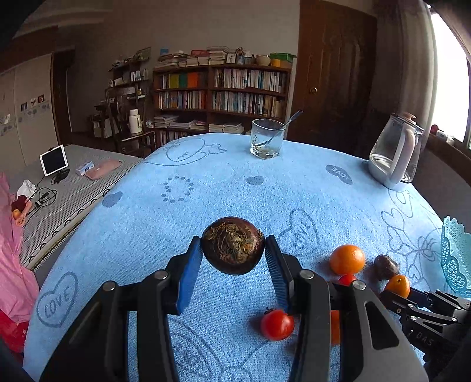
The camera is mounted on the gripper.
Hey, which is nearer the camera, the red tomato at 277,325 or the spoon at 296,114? Comparing the red tomato at 277,325 and the spoon at 296,114, the smaller distance from the camera belongs to the red tomato.
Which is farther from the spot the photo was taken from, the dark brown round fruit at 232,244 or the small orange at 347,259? Measured from the camera, the farther of the dark brown round fruit at 232,244 and the small orange at 347,259 is the small orange.
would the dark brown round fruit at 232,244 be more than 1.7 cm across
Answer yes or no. Yes
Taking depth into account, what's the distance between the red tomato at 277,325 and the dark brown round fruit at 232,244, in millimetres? The red tomato at 277,325 and the dark brown round fruit at 232,244 sit about 81 mm from each other.
